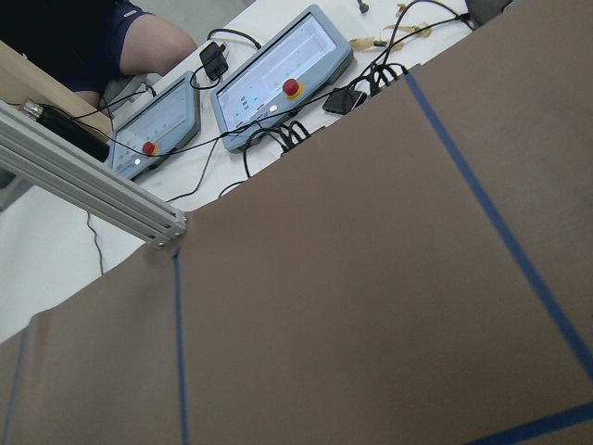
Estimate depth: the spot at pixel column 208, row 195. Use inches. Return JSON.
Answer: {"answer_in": 32.9}
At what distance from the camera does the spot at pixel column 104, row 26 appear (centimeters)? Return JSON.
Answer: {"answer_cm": 139.1}
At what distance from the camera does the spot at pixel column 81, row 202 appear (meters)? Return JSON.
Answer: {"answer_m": 0.548}
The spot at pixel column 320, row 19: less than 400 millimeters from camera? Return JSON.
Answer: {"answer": false}
